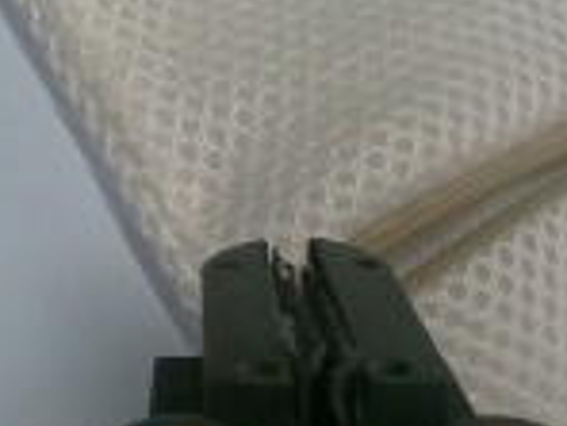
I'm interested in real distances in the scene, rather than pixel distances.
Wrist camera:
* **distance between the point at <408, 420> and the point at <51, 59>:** 0.089 meters
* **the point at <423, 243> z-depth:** 0.121 meters
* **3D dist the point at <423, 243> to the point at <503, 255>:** 0.019 meters
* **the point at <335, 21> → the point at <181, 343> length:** 0.063 meters
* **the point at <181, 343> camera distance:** 0.121 meters
